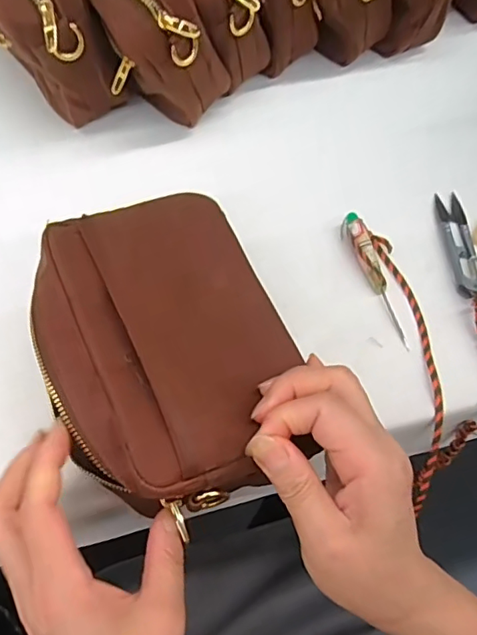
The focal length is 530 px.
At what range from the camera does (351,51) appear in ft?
1.794

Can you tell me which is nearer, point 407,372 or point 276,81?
point 407,372

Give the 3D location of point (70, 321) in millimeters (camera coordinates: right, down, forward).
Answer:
(-90, 4, 279)

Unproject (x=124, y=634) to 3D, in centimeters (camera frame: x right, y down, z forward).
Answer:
(-5.1, 14.1, 21.2)

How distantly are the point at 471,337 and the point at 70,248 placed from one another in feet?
0.921

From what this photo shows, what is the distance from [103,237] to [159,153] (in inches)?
7.56

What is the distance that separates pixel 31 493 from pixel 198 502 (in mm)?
82

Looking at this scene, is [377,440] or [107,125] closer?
[377,440]

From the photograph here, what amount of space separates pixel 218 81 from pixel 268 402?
32.2 centimetres

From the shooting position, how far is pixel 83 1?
1.334 ft

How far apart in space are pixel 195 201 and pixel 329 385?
16.6 cm

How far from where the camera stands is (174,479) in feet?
0.792

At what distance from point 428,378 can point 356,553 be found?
17.4cm

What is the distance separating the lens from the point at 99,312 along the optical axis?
11.17 inches

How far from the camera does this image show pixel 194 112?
47.6 cm

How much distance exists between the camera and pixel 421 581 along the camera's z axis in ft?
0.779

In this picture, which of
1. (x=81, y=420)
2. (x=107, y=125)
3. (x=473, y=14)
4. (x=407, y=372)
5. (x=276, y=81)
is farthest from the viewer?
(x=473, y=14)

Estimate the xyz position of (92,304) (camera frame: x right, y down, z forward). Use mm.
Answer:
(-79, -5, 286)

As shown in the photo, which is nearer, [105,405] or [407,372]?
[105,405]

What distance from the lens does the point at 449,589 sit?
25.5cm

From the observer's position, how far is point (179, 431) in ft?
0.809

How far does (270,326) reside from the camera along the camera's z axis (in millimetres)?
312

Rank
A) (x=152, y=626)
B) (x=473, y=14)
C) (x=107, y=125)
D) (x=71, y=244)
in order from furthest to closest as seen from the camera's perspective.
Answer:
(x=473, y=14) > (x=107, y=125) > (x=71, y=244) > (x=152, y=626)
